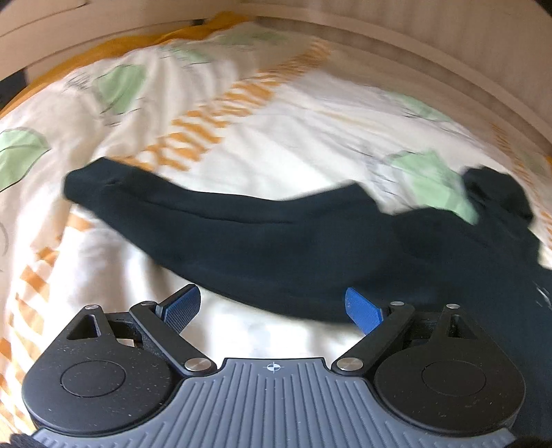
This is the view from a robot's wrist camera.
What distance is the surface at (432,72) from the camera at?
Around 79 cm.
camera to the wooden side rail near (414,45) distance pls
It's 73 cm away.
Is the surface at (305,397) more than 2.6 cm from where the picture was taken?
Yes
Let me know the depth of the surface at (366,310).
The camera is 11 cm from the surface at (366,310).
